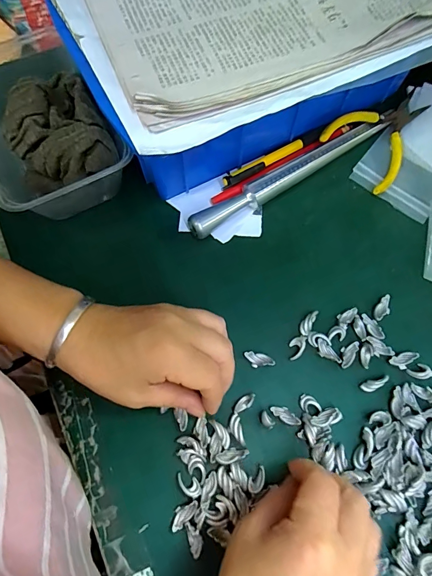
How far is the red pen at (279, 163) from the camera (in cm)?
34.4
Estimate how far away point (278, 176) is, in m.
0.33
